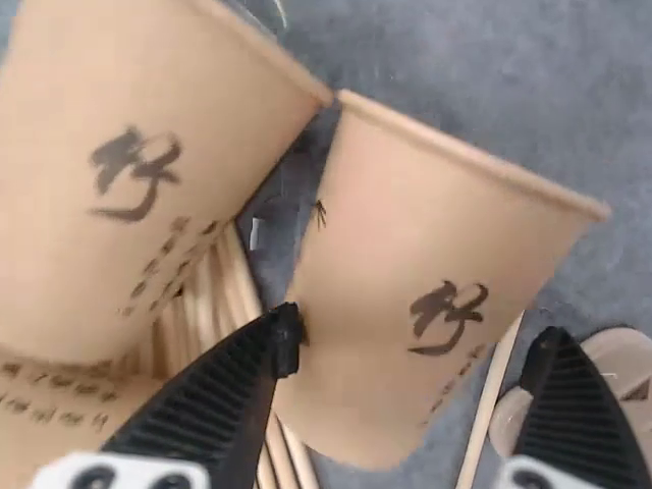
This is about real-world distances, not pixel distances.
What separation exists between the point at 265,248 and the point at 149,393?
0.200 feet

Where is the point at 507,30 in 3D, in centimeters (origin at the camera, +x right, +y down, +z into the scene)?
(5.9, -7.4, 15.8)

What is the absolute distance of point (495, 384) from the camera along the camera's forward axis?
182mm

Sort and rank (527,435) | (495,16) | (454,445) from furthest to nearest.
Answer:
(454,445), (495,16), (527,435)

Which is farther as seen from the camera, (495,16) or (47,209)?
(495,16)

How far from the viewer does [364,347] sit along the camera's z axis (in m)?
0.120

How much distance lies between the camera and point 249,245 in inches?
6.63

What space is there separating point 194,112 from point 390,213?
0.047 metres

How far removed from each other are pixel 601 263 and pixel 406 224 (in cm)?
11.5

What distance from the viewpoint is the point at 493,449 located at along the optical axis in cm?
19.1

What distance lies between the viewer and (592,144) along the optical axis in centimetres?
16.7

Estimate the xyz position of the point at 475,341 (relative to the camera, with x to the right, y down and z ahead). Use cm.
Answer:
(3.4, 2.4, 11.4)

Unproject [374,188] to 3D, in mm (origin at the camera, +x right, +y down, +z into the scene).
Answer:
(8, -13, 103)

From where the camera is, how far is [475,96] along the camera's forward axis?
0.531 feet

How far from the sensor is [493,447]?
0.625 ft

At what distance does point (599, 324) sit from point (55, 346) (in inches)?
7.36

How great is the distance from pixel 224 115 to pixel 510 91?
109 mm

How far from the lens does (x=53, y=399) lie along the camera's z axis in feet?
0.402

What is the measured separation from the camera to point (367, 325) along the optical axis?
0.380 feet

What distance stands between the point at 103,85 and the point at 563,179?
0.495ft

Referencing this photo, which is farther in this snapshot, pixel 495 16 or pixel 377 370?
pixel 495 16

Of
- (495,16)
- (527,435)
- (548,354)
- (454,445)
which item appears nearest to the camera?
(527,435)

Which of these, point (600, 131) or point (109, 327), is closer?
point (109, 327)
